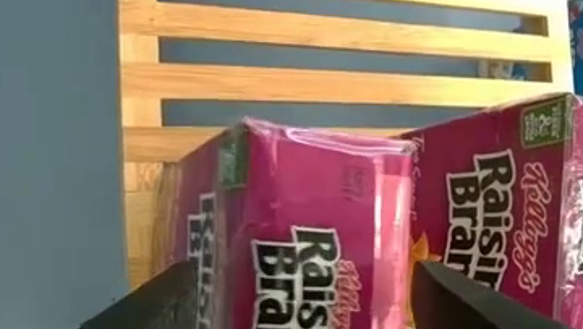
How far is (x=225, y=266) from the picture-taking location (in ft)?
0.342

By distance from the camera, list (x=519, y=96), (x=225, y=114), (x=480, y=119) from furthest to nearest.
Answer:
(x=519, y=96) → (x=225, y=114) → (x=480, y=119)

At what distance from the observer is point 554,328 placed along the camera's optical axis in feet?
0.249

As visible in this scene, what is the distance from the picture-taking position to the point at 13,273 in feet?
1.107

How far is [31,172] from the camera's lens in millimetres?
350

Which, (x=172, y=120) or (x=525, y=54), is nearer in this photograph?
(x=172, y=120)

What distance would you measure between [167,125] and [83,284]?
0.186 m

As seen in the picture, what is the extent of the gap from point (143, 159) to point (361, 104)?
10.7cm

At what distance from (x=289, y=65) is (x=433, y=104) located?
7.9 cm

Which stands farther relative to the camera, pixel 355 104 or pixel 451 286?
pixel 355 104

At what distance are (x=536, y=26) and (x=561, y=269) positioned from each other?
0.221 metres

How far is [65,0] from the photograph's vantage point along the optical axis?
0.373 m

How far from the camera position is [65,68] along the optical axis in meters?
0.367

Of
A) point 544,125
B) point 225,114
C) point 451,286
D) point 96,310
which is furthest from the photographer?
point 96,310

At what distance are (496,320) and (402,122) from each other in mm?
194

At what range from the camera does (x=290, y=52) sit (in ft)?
0.821

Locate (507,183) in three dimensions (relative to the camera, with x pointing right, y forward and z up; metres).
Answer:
(0.063, 0.157, -0.006)

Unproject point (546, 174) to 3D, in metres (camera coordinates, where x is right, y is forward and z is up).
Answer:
(0.068, 0.144, -0.003)

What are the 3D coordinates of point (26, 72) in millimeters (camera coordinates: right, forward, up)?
(-182, 357, 63)

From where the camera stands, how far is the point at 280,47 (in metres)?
0.248

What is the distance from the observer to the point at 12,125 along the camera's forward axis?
0.349m

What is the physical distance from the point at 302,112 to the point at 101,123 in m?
0.188

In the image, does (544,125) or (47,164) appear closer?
(544,125)
